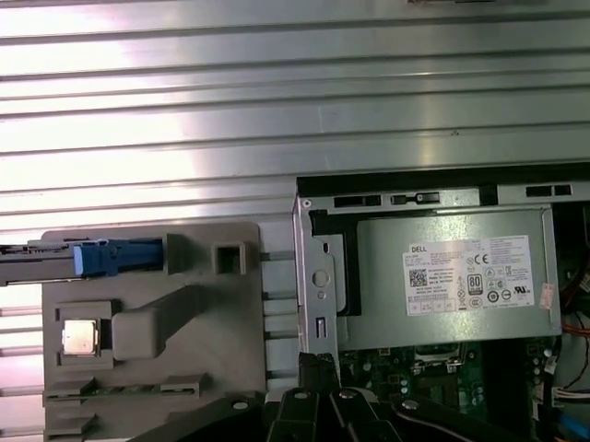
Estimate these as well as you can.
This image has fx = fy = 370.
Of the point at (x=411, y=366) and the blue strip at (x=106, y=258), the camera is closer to the blue strip at (x=106, y=258).
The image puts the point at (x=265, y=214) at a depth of 15 inches.
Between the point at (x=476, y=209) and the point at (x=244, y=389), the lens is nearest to the point at (x=476, y=209).
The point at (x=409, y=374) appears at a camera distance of 14 inches.
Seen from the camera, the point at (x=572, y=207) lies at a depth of 9 inches.
